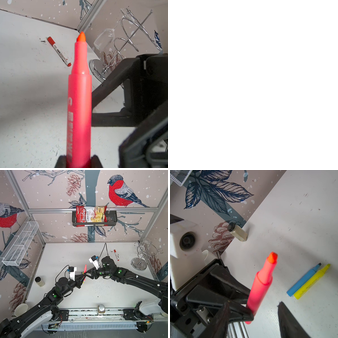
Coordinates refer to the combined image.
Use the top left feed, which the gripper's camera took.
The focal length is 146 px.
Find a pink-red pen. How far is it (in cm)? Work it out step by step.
Position in the image: (78, 98)
Edges: (67, 121), (91, 121)
Apparent span = 91 − 67 = 24 px
True span ≈ 1.5 cm
Depth = focal length × true span / apparent span = 146 × 1.5 / 24 = 9.1 cm
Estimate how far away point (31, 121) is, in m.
0.317
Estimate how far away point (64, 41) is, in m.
0.679
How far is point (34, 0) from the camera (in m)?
0.628
